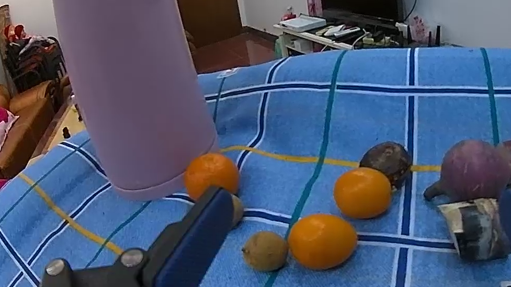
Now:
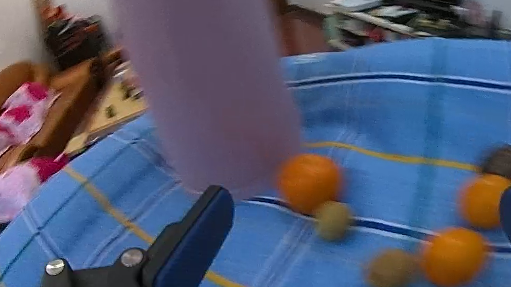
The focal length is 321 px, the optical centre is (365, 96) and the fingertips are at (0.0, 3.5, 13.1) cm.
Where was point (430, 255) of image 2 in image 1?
[292, 237]
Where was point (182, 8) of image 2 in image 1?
[107, 30]
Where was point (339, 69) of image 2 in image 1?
[251, 81]
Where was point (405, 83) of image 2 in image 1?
[306, 91]
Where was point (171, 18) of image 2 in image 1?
[98, 39]
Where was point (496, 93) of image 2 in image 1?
[390, 96]
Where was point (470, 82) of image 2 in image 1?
[367, 88]
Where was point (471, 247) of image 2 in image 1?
[333, 231]
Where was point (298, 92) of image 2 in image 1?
[216, 104]
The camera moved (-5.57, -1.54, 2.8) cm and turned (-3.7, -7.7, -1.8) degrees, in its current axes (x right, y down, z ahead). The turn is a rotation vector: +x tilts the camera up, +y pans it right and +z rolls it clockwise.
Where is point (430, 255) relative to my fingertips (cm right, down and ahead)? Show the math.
Match in image 1: (292, 237)
Lens distortion: too large to triangulate
Depth by eye ≈ 16.0 cm
Right of the camera ≈ 3.6 cm
Down from the camera ≈ 8.8 cm
From the fingertips = (right, down, depth) - fingertips = (3.6, 8.8, 16.0) - (0.0, 3.5, 13.1) = (3.6, 5.3, 2.9) cm
Would the fingertips close on that exact spot? no
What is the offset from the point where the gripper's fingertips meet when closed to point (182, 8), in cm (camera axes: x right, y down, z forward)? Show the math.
Match in image 1: (107, 30)
Lens distortion: too large to triangulate
Depth by eye ≈ 18.2 cm
Right of the camera ≈ -12.1 cm
Down from the camera ≈ -5.9 cm
From the fingertips = (right, down, depth) - fingertips = (-12.1, -5.9, 18.2) - (0.0, 3.5, 13.1) = (-12.1, -9.4, 5.1) cm
Would the fingertips close on that exact spot? no
